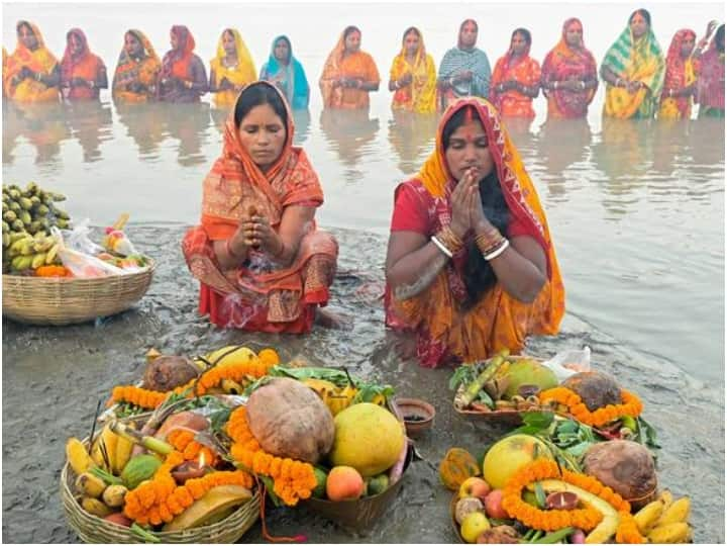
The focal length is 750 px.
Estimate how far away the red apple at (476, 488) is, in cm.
277.3
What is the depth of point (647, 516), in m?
2.531
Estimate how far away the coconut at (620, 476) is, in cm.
269.5
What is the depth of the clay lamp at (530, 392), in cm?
344.2
